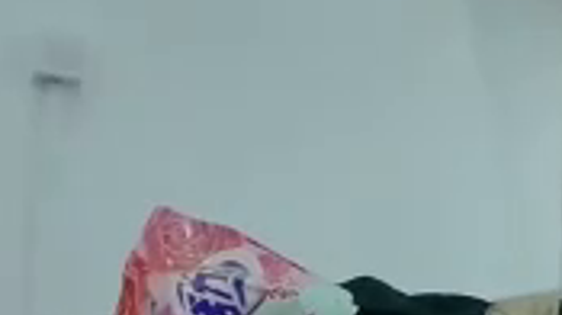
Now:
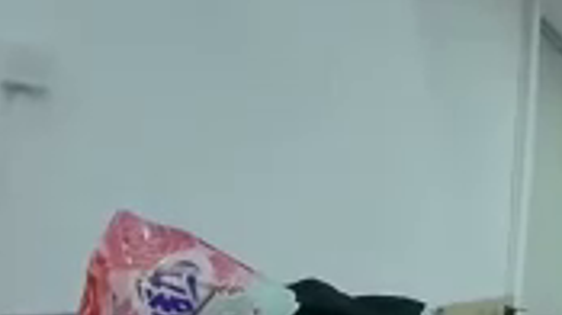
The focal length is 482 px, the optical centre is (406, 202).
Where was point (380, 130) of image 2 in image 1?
[429, 118]
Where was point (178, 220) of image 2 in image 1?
[222, 217]
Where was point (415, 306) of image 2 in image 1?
[479, 306]
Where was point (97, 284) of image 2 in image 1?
[135, 288]
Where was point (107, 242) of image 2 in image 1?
[146, 242]
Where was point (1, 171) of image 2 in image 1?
[35, 169]
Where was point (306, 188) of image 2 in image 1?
[355, 180]
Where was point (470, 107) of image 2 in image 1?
[521, 93]
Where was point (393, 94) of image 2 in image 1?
[442, 81]
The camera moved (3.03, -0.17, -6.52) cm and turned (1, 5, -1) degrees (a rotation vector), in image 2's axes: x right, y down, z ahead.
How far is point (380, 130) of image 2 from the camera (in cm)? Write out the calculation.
Match in image 1: (429, 118)
Lens distortion: small
With the camera's turn undone = (429, 118) rotated by (-1, -5, 1) degrees = (388, 127)
Shift in x = 388 - 380 = 8 px, too small to triangulate
Depth by eye ~ 151.6 cm
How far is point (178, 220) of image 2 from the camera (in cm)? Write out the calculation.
Match in image 1: (222, 217)
Lens distortion: too large to triangulate
Depth by eye ~ 101.7 cm
